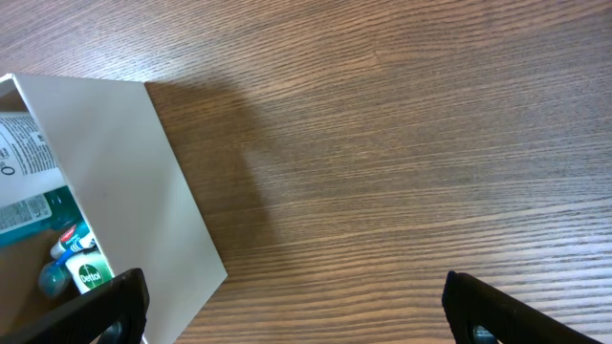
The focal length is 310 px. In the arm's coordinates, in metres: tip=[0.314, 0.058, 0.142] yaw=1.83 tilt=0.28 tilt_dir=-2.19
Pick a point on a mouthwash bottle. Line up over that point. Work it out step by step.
Mouthwash bottle: pixel (45, 211)
Where the gripper would land: (339, 174)
Offset right in the image ≈ -0.236 m
Offset up in the image ≈ -0.033 m
Image right, in the arm's axes = (cos(yaw), sin(yaw)) = (cos(1.83), sin(1.83)) = (-0.256, 0.967)
Image up, in the arm's axes = (-sin(yaw), cos(yaw)) = (-0.967, -0.256)
Move = offset right × image right + offset up × image up = -0.236 × (-0.256, 0.967) + (-0.033) × (-0.967, -0.256) = (0.092, -0.220) m
New position = tip + move = (0.314, 0.058) + (0.092, -0.220) = (0.406, -0.162) m
Distance to move = √(0.092² + (-0.220)²) = 0.238 m
Lined up before the move (within 0.02 m)? 0.238 ≥ 0.02, so no
